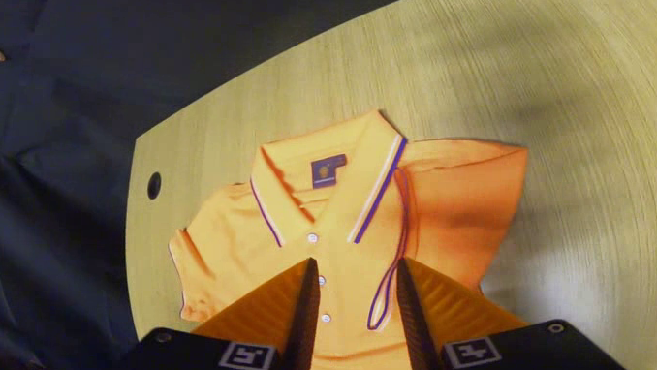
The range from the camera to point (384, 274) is 0.230 m.
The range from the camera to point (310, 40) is 0.339 m.
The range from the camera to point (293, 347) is 0.089 m.
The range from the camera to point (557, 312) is 0.157 m.
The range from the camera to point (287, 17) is 0.293 m.
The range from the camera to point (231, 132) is 0.379 m.
